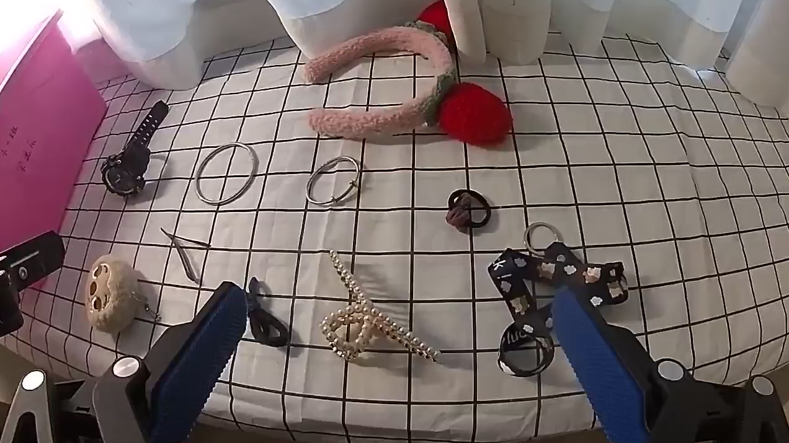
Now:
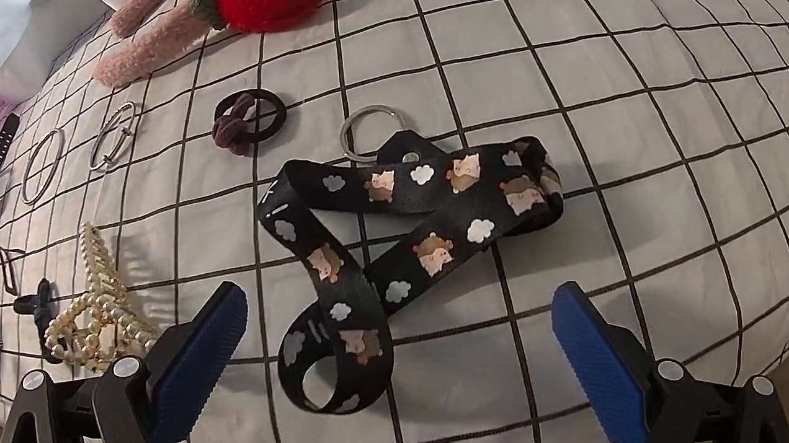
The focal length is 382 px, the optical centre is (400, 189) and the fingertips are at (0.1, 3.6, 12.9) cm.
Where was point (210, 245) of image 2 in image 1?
[438, 283]
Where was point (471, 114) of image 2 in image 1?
[589, 239]
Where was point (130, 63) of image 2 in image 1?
[357, 129]
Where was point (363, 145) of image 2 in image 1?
[535, 244]
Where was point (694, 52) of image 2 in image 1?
[706, 216]
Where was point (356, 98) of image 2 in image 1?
[531, 214]
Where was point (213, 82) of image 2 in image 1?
[430, 169]
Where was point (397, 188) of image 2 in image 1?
[556, 273]
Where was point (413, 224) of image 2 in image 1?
[557, 290]
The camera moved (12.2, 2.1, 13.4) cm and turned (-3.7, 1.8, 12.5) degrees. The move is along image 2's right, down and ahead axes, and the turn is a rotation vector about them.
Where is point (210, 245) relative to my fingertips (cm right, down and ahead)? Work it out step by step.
In image 1: (438, 283)
Lens distortion: too large to triangulate
Depth by eye ≈ 15.8 cm
Right of the camera ≈ -8.7 cm
Down from the camera ≈ 2.5 cm
Offset = (right, down, depth) - fingertips = (-8.7, 2.5, 15.8) - (0.1, 3.6, 12.9) = (-8.8, -1.1, 2.9) cm
Between the fingers? no
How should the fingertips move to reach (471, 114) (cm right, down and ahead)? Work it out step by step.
In image 1: (589, 239)
Lens distortion: too large to triangulate
Depth by eye ≈ 16.2 cm
Right of the camera = (x - centre x) × depth / focal length = (471 - 400) × 16.2 / 382 = 3.0 cm
Down from the camera = (y - centre y) × depth / focal length = (114 - 189) × 16.2 / 382 = -3.2 cm
Offset = (right, down, depth) - fingertips = (3.0, -3.2, 16.2) - (0.1, 3.6, 12.9) = (2.9, -6.8, 3.3) cm
Between the fingers? no
